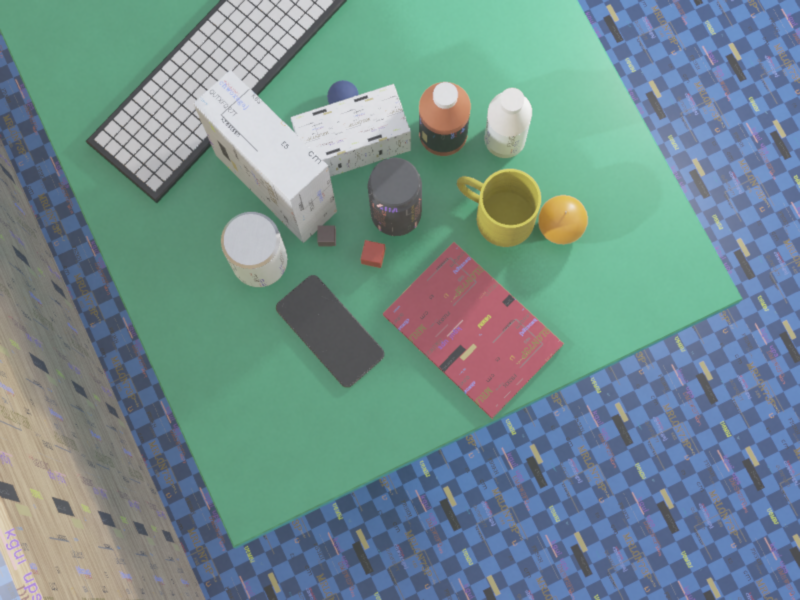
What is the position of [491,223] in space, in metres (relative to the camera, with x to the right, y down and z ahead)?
(0.116, -0.097, 1.767)

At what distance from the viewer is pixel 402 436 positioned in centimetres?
179.7

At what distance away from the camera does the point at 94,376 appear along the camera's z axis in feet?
7.670

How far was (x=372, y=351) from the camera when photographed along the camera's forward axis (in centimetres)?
181.4

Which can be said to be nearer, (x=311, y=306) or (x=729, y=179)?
(x=311, y=306)

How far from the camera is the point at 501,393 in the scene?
1798mm

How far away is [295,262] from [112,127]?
30.9 cm

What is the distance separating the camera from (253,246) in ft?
5.710

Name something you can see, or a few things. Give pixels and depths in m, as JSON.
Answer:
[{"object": "box", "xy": [356, 130], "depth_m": 1.805}, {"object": "bottle", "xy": [507, 123], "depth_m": 1.764}]

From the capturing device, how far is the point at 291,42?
6.227ft

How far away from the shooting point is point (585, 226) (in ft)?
5.954

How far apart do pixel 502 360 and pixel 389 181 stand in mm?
281

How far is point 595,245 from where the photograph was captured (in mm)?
1849

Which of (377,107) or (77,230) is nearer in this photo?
(377,107)

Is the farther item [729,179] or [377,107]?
[729,179]

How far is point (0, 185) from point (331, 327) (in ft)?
2.568

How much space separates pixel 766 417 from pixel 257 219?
1122 mm

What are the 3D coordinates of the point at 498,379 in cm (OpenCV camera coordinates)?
(12.7, 10.3, 180.1)
